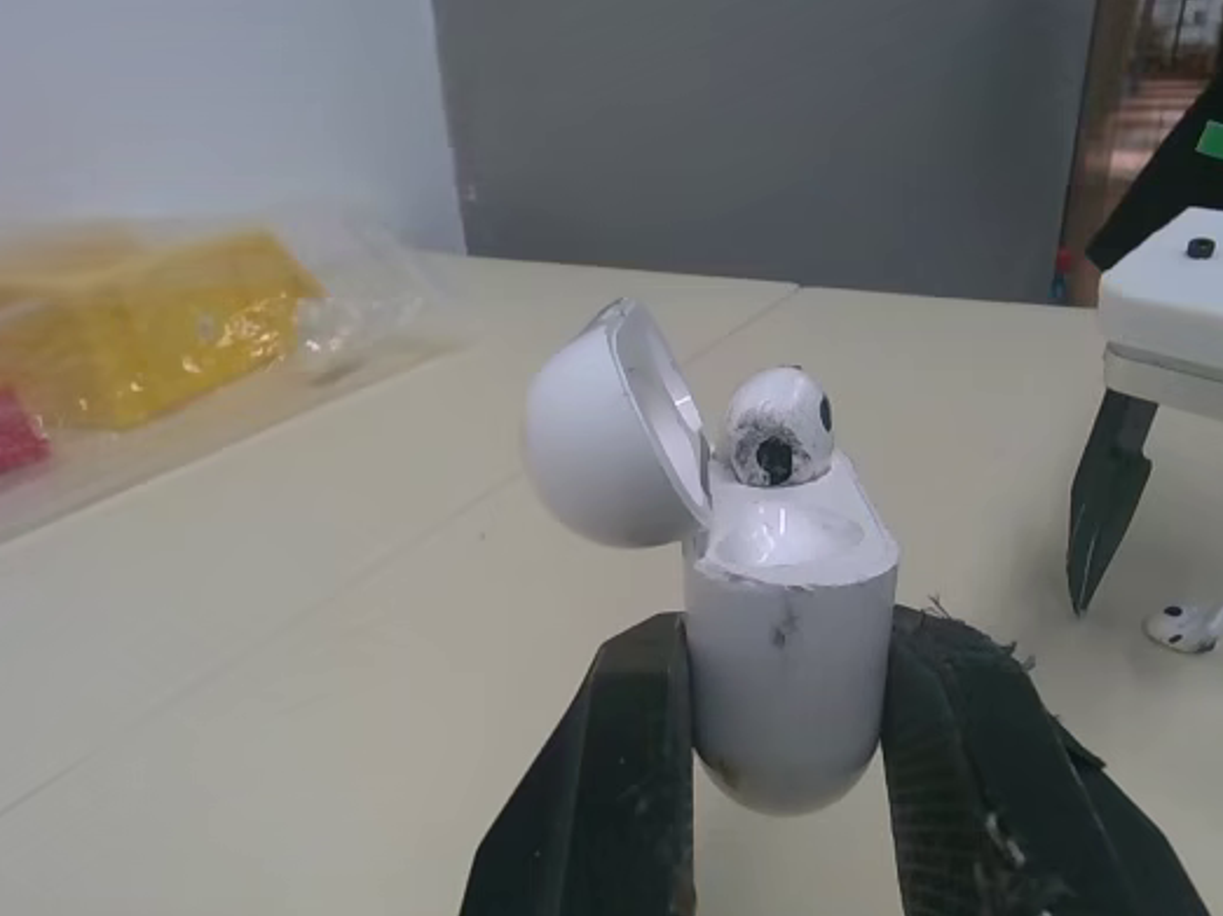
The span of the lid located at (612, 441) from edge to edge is 17 mm.
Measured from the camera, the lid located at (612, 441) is 80 mm away.
